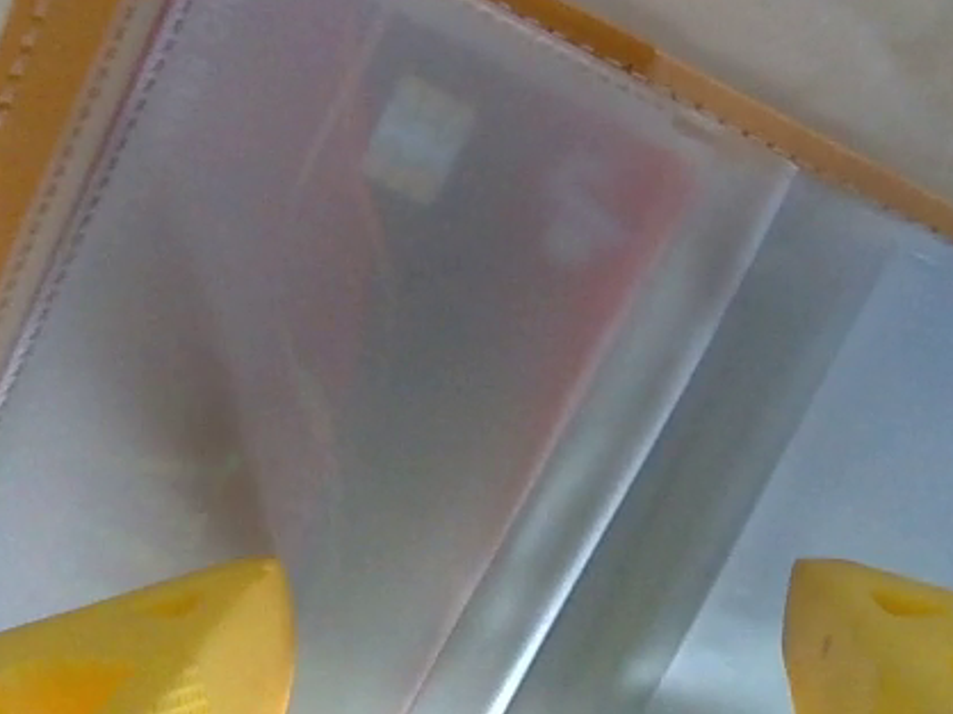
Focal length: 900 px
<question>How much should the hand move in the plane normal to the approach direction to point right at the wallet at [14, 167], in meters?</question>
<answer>left 0.054 meters; up 0.042 meters</answer>
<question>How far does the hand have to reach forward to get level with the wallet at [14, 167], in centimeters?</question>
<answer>1.9 centimeters</answer>
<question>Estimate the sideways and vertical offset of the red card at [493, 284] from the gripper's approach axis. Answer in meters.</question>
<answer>left 0.005 meters; up 0.032 meters</answer>
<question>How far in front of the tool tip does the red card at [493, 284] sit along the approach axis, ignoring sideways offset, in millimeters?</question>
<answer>12 millimeters</answer>
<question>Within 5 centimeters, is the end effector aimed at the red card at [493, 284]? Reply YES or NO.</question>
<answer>YES</answer>
